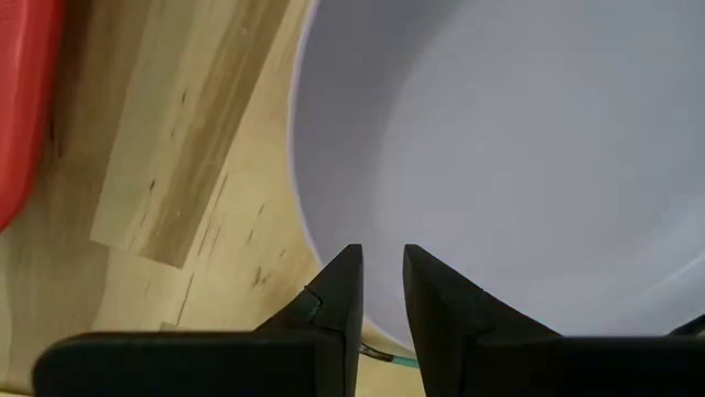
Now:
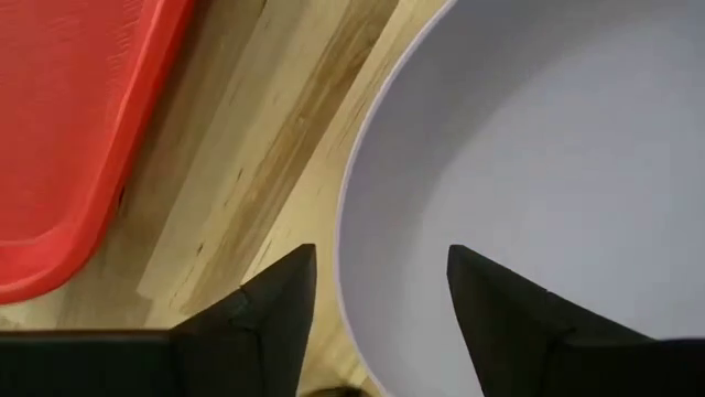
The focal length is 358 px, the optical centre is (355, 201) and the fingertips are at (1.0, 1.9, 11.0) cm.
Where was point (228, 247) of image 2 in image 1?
[182, 182]
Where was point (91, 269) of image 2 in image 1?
[34, 215]
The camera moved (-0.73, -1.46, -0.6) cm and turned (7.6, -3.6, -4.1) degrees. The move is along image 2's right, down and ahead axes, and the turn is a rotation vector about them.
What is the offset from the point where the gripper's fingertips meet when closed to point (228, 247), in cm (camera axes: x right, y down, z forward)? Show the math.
Same point in image 1: (182, 182)
Lens distortion: small
Without the rotation = (182, 182) rotated by (-7.6, 3.6, 4.1) degrees = (209, 218)
Parallax in y = 218 - 247 = -29 px
Pixels from centre = 218 - 201 = 17 px
Depth = (focal length * move down - pixels from centre * move ahead) / parallax = (358 * (-1.46) - 17 * (-0.6)) / (-29) = (-522.68 - (-10.2)) / (-29) = -512.48 / (-29) = 17.7 cm
Right of the camera = (x - centre x) * depth / focal length = (228 - 355) * 17.7 / 358 = -6.3 cm
Down from the camera = (y - centre y) * depth / focal length = (247 - 201) * 17.7 / 358 = 2.3 cm
Offset = (right, down, depth) - fingertips = (-6.3, 2.3, 17.7) - (1.0, 1.9, 11.0) = (-7.3, 0.4, 6.7) cm
Between the fingers? no
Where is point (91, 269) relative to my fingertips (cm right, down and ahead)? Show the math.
Same point in image 1: (34, 215)
Lens distortion: small, but there's too little parallax to triangulate reliably
Depth by eye ≈ 17.7 cm
Right of the camera ≈ -13.2 cm
Down from the camera ≈ 3.4 cm
Offset = (right, down, depth) - fingertips = (-13.2, 3.4, 17.7) - (1.0, 1.9, 11.0) = (-14.2, 1.5, 6.7) cm
Between the fingers? no
